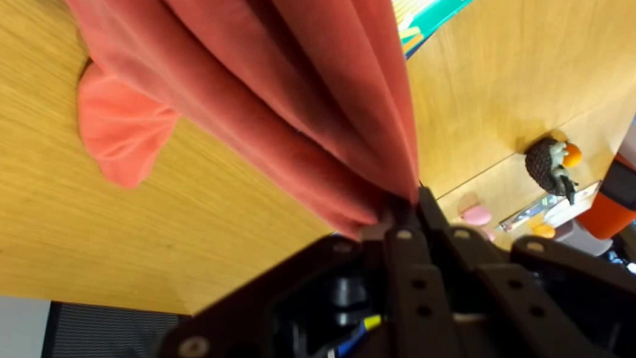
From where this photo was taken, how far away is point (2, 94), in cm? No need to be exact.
~51 cm
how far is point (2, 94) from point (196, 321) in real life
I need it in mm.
~545 mm
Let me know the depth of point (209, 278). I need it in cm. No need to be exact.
~118 cm
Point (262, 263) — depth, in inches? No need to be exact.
~49 in
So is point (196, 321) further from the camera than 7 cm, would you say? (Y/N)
Y
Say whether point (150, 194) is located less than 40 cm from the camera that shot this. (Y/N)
N
